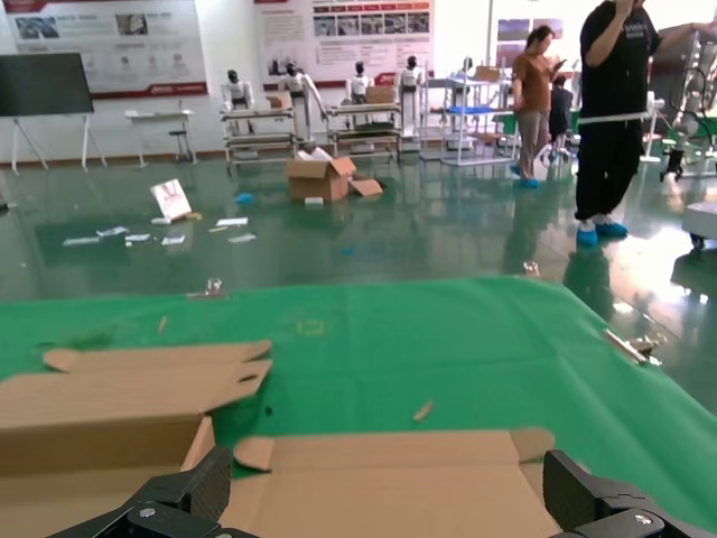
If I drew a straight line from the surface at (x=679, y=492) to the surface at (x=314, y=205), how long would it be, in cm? 414 cm
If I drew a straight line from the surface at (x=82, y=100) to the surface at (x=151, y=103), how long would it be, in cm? 92 cm
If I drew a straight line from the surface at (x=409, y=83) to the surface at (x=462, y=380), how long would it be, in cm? 645 cm
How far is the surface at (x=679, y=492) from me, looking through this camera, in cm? 37 cm
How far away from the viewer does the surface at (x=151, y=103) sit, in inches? 245 in
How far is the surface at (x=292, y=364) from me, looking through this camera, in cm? 58 cm
